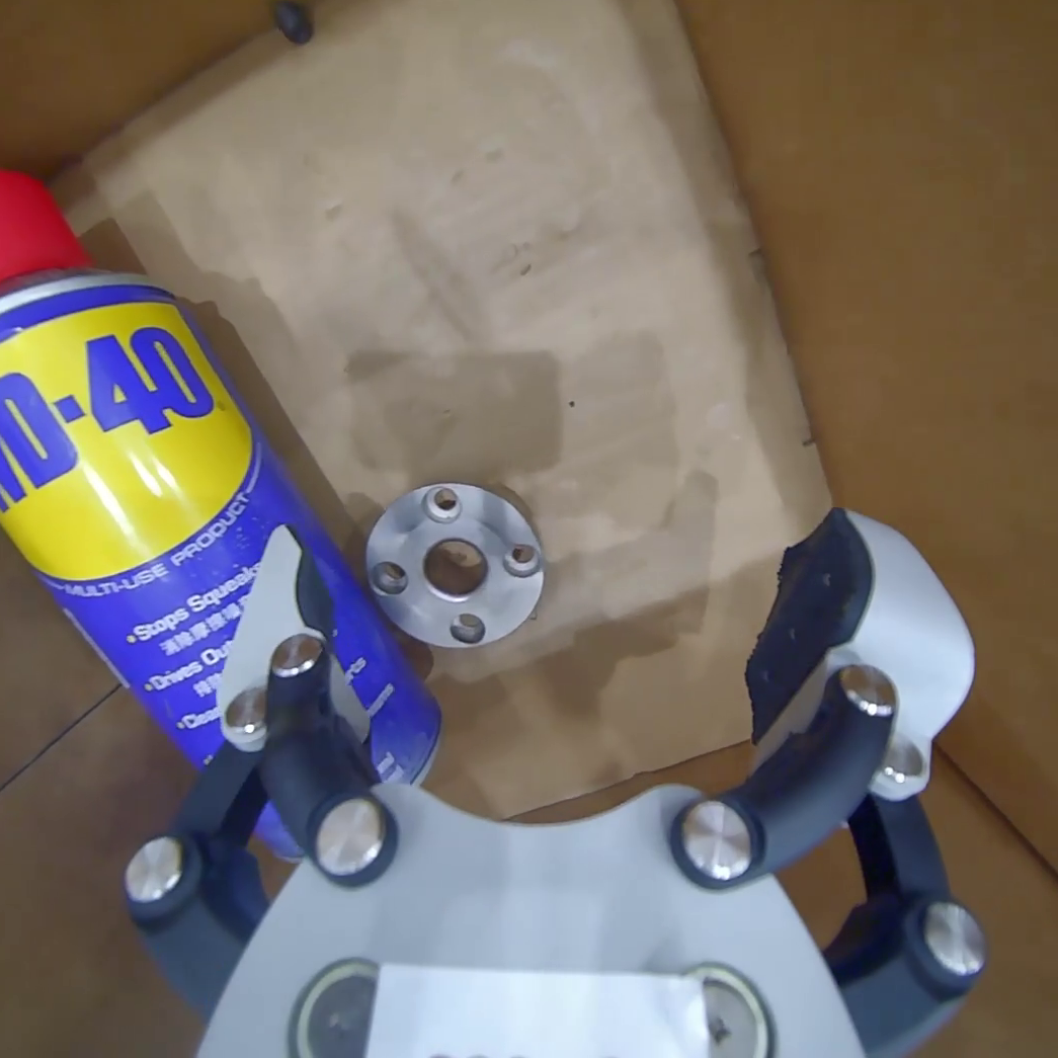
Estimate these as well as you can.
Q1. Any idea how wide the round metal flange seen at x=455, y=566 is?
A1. Around 0.055 metres, I'd say.

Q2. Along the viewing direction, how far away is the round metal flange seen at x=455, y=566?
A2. 0.153 metres from the camera.

